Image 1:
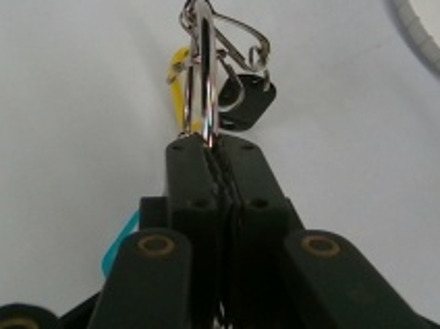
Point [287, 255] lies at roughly 7.3 centimetres from the camera.
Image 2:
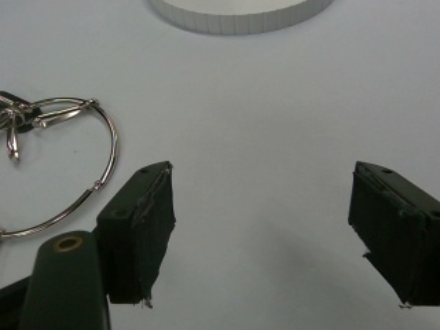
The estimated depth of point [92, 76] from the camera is 20.9 centimetres.
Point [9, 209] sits 16.0 centimetres from the camera.
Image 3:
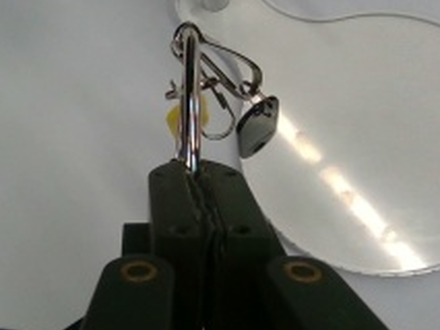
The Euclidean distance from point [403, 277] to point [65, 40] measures 28.9 centimetres.
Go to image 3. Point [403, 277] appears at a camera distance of 28.6 centimetres.
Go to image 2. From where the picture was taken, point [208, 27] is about 21.8 centimetres away.
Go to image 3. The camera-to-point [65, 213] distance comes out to 30.9 centimetres.
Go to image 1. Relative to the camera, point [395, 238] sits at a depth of 21.2 centimetres.
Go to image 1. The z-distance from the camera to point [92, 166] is 22.9 centimetres.
